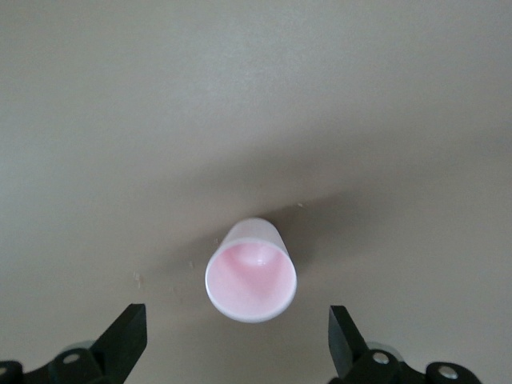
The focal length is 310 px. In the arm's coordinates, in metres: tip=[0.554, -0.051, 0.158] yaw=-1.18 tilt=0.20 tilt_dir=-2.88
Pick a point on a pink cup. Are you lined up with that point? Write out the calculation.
Pink cup: at (251, 276)
Going straight down, the gripper lands at: (252, 209)
Error right in the picture ≈ -0.002 m
Error up in the picture ≈ -0.071 m
Picture right, in the arm's axes = (cos(yaw), sin(yaw)) = (cos(-1.18), sin(-1.18)) = (0.381, -0.925)
Picture up, in the arm's axes = (-sin(yaw), cos(yaw)) = (0.925, 0.381)
Move = error right * picture right + error up * picture up = -0.002 * (0.381, -0.925) + (-0.071) * (0.925, 0.381) = (-0.066, -0.025) m
Goal = tip + move = (0.554, -0.051) + (-0.066, -0.025) = (0.488, -0.076) m
Distance to move = sqrt((-0.066)^2 + (-0.025)^2) = 0.071 m
Lined up (within 0.02 m)? 0.071 >= 0.02, so no
